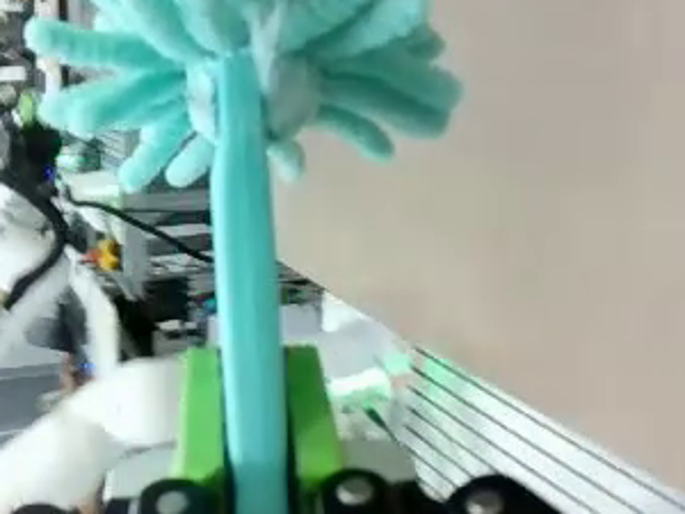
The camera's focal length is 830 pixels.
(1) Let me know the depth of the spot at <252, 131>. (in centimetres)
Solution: 12.5
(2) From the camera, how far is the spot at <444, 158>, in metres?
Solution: 0.725
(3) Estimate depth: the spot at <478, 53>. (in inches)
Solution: 26.0
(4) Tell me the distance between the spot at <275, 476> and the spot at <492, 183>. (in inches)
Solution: 22.7
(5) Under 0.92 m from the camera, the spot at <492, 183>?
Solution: yes
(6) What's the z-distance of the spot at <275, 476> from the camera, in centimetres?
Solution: 11.6
